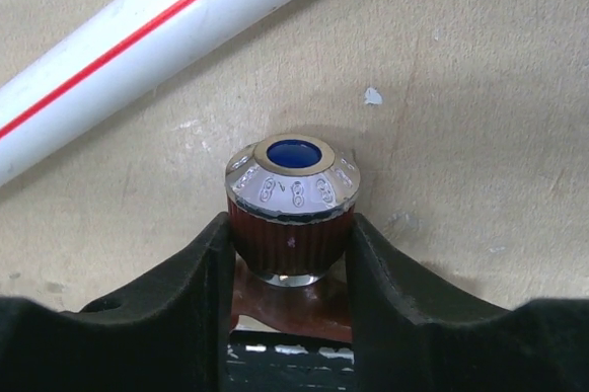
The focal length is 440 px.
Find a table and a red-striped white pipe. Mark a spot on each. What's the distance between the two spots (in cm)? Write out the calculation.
Table: at (548, 80), depth ≈ 12.5 cm
Red-striped white pipe: at (113, 49), depth ≈ 11.8 cm
Gap across the image ≈ 12.2 cm
Depth gap = 12.5 - 11.8 = 0.7 cm
Distance = sqrt(gap across the image^2 + depth gap^2) = sqrt(12.2^2 + 0.7^2) = 12.2 cm
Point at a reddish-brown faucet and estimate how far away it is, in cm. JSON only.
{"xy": [294, 196], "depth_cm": 11.5}
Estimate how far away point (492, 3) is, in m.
0.12
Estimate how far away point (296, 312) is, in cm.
14.4
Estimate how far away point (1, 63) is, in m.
0.15
